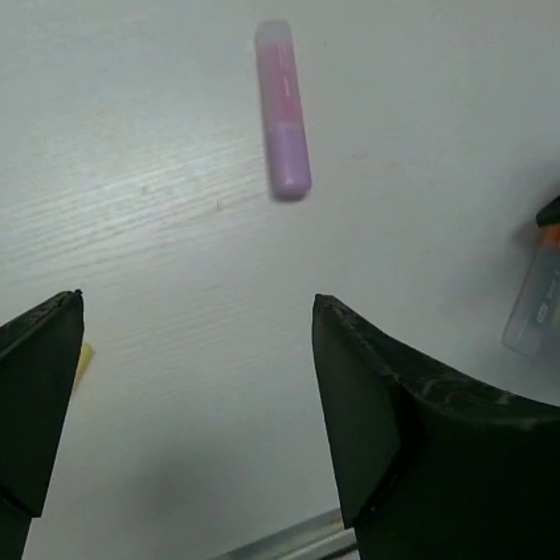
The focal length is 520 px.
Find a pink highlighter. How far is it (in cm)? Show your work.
Position in the image: (282, 125)
Opposite edges: (261, 113), (301, 108)
Apparent size = √((301 - 261)² + (113 - 108)²) = 40 px
Actual size ≈ 2.5 cm
Distance = focal length × actual size / apparent size = 520 × 2.5 / 40 = 32.5 cm
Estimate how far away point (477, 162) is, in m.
0.361
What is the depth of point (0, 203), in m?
0.317
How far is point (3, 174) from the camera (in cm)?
32.0
